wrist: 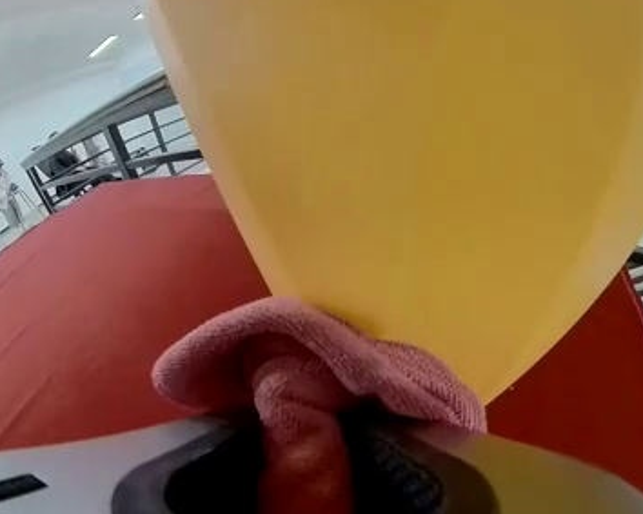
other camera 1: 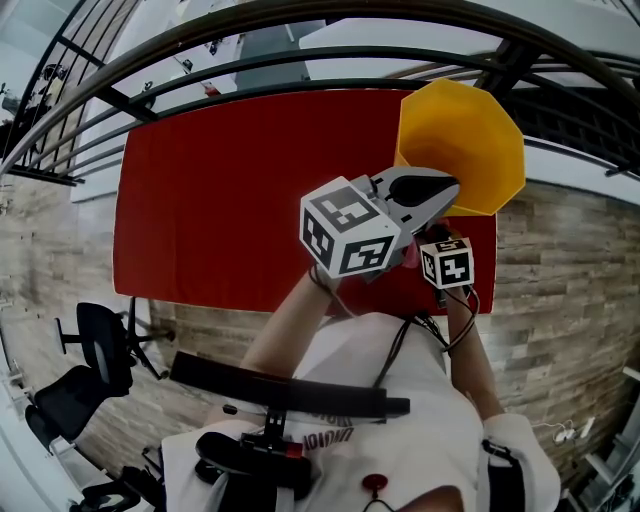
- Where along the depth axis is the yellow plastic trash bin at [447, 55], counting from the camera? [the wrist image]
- Approximately 39 millimetres
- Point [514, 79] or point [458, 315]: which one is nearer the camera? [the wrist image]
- Point [514, 79]
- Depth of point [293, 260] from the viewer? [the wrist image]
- Approximately 69 millimetres
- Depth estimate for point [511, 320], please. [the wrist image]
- Approximately 70 millimetres
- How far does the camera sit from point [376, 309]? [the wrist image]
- Approximately 72 millimetres
